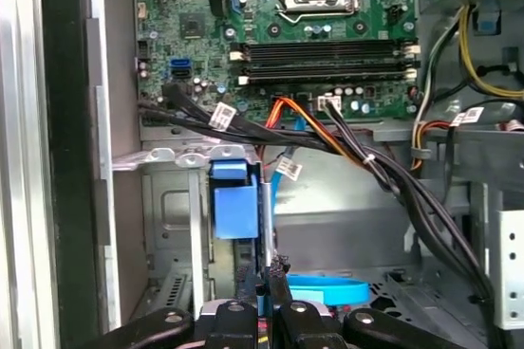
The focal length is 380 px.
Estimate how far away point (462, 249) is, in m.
0.231
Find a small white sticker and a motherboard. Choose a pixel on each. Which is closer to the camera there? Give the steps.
Small white sticker: pixel (223, 115), depth ~ 25.6 cm
Motherboard: pixel (268, 1), depth ~ 32.5 cm
Compare the depths: 25.6 < 32.5
Answer: small white sticker
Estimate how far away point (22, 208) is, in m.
0.345
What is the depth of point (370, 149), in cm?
28.3
